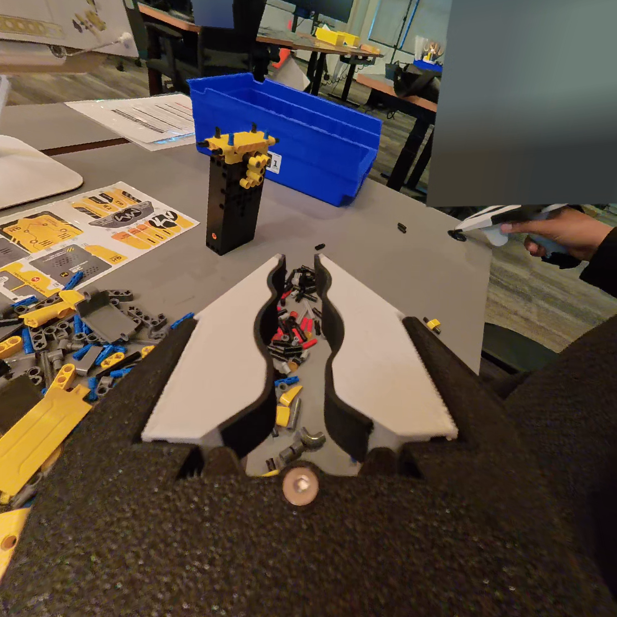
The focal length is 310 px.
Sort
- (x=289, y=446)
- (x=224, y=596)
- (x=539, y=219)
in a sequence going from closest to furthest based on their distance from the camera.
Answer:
(x=224, y=596), (x=289, y=446), (x=539, y=219)

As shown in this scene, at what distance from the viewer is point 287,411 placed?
0.23 metres

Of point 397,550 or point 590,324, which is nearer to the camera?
point 397,550

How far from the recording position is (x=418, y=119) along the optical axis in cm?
149.5

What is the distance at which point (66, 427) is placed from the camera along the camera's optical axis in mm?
180

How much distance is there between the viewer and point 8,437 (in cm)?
16.3

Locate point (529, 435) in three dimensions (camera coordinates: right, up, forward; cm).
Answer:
(14.6, -8.3, 21.3)

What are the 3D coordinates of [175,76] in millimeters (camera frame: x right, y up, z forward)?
(-786, 1375, 1723)

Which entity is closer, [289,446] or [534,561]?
[534,561]

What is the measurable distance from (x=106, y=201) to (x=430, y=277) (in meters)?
0.42

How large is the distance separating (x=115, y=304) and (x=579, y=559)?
1.091 ft

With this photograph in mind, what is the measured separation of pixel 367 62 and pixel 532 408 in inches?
204.43

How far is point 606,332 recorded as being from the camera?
22.5cm

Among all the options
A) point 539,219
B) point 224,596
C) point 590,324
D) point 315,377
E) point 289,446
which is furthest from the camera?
point 590,324

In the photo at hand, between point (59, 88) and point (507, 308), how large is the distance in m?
3.53

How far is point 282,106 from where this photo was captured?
0.60m

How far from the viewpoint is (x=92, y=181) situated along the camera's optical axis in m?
0.37

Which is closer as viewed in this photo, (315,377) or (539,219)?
(315,377)

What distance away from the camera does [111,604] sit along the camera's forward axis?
4.2 centimetres

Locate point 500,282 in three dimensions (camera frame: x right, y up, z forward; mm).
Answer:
(1176, 166, 1912)

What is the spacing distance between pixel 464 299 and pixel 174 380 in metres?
0.40

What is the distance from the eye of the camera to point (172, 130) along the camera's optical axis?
0.54 metres

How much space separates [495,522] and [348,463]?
0.610 feet
